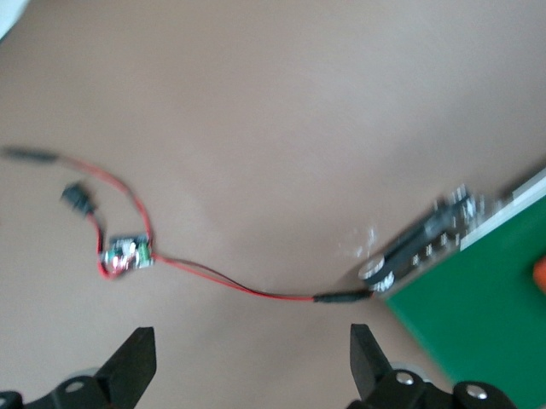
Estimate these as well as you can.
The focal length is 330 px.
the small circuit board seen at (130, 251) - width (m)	0.04
